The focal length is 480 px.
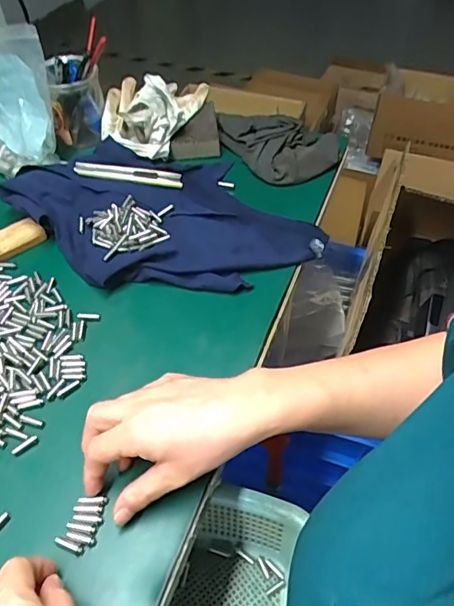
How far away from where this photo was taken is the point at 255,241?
533 mm

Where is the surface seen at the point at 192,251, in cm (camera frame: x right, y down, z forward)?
(-3.6, -5.4, 50.3)

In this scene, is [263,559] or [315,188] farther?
[315,188]

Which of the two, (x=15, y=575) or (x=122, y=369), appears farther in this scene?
(x=122, y=369)

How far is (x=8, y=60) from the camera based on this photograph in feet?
1.911

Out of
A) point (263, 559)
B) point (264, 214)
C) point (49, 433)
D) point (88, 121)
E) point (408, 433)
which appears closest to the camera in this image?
point (408, 433)

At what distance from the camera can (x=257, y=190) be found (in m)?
0.603

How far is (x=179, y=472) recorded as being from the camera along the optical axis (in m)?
0.326

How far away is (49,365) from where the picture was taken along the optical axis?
0.434m

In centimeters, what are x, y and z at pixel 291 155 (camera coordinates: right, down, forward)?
(8.2, -18.6, 60.9)

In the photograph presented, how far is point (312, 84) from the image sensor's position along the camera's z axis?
1.372m

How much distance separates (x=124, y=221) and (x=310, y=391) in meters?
0.299

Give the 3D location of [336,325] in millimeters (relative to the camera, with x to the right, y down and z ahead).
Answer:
(161, 33, 703)

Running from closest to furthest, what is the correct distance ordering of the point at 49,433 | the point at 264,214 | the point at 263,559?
the point at 49,433, the point at 263,559, the point at 264,214

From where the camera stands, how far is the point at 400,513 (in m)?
0.218

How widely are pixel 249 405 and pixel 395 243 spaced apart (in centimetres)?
59.1

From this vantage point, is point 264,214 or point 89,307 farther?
point 264,214

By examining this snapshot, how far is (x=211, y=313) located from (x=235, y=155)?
269 mm

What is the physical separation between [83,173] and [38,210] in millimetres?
83

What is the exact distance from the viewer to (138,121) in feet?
1.927

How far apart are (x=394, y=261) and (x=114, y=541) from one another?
24.28 inches

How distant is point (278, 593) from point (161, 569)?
16.8 cm

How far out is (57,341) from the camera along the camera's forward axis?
0.450 m
